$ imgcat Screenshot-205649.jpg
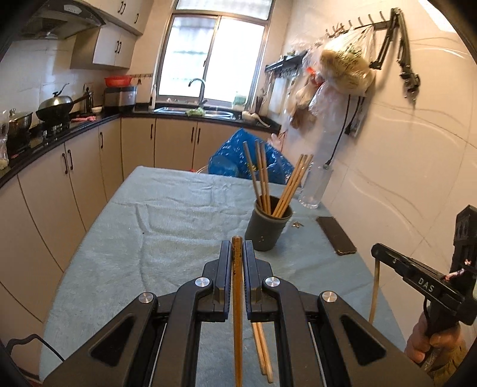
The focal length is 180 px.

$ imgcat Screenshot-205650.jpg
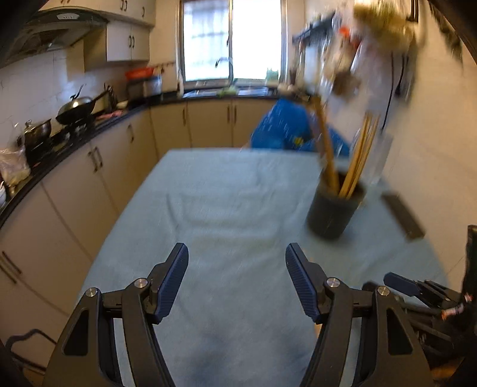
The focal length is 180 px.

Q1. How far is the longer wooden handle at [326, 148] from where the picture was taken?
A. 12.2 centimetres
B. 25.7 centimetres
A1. B

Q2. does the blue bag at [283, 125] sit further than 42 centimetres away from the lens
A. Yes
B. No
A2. A

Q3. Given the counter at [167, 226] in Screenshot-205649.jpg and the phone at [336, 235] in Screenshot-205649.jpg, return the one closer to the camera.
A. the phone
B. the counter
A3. B

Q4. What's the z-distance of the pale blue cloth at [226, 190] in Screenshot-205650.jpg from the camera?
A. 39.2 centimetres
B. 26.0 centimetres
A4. A

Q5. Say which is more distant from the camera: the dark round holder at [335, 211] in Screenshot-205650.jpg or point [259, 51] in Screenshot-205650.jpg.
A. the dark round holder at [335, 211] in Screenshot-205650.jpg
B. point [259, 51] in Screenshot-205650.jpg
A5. B

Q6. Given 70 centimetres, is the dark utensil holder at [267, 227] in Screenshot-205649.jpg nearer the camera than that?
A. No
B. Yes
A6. B

